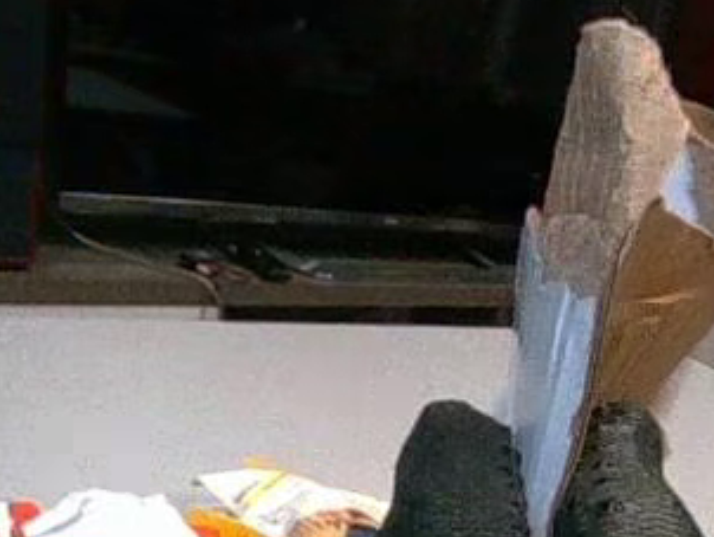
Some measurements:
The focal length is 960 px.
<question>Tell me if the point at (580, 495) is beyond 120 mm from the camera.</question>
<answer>no</answer>
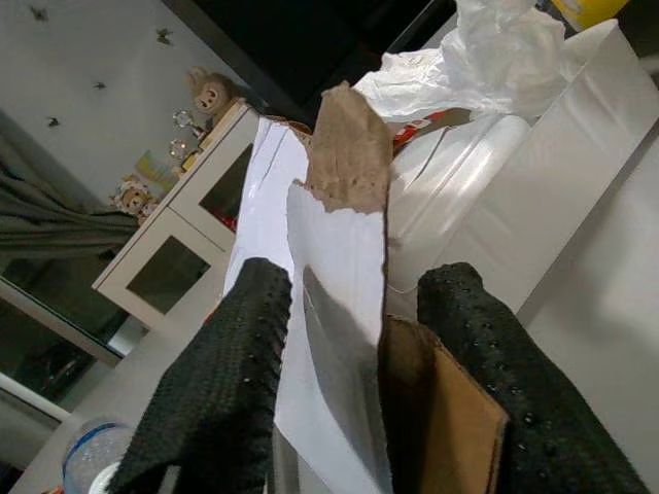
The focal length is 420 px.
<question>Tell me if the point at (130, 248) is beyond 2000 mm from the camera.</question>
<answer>no</answer>
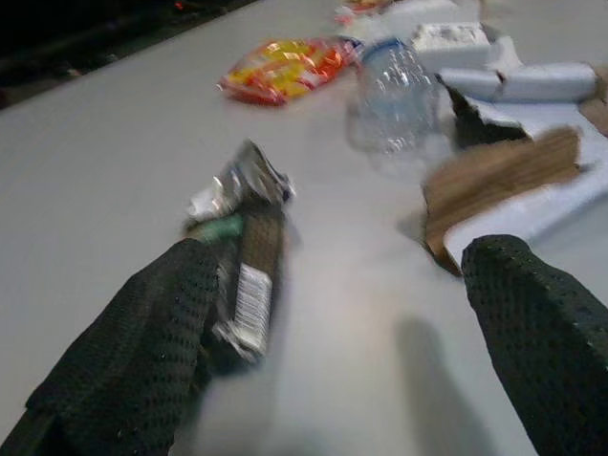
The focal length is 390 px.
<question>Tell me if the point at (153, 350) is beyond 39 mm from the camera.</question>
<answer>yes</answer>
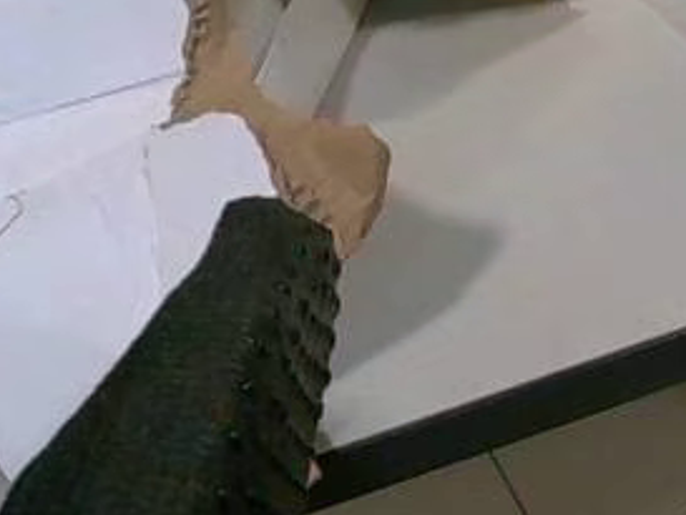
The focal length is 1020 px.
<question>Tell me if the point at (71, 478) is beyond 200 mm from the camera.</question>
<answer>no</answer>
